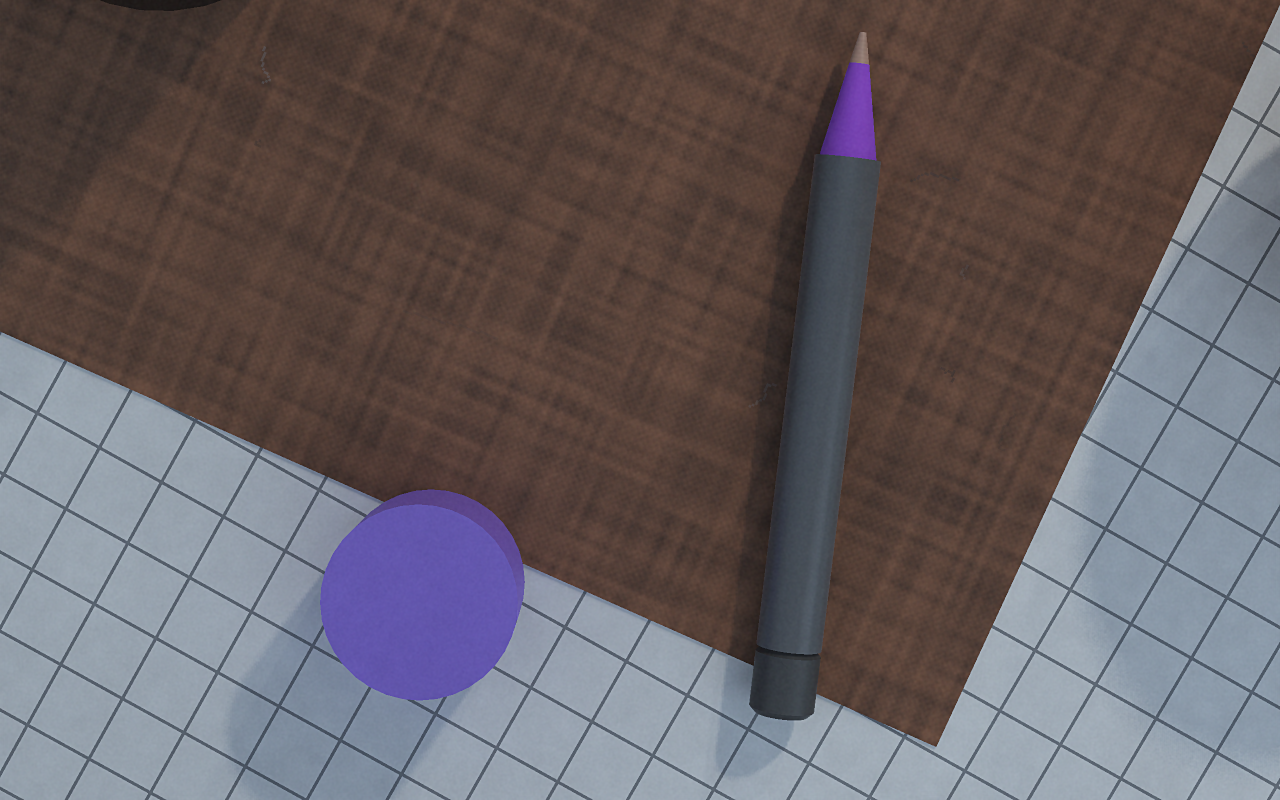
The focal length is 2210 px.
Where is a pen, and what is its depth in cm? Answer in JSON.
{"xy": [818, 404], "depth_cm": 35.4}
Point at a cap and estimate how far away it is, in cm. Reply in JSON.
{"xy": [423, 595], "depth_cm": 34.5}
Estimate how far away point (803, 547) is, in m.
0.355
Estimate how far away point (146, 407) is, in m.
0.365
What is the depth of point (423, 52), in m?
0.361
